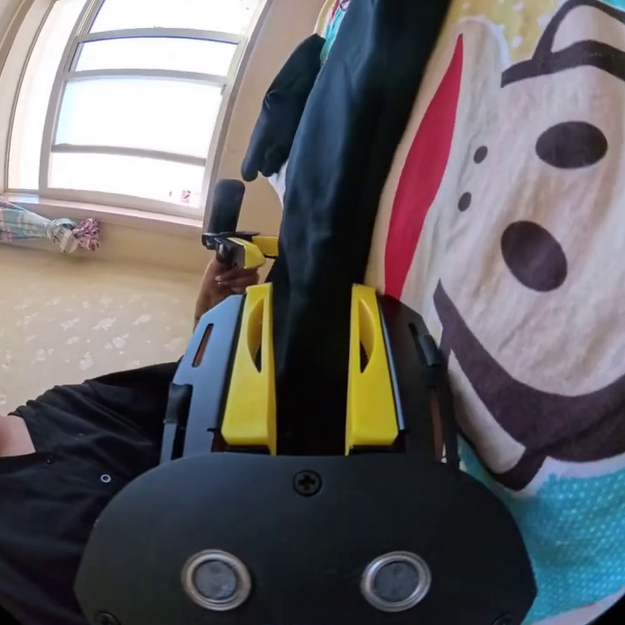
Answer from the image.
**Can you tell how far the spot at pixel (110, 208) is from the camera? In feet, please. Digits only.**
4.0

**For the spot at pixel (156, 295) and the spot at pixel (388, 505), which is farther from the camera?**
spot at pixel (156, 295)

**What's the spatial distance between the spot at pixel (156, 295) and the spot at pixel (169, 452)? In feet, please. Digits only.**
4.9

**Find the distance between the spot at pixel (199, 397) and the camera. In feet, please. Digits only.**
0.2

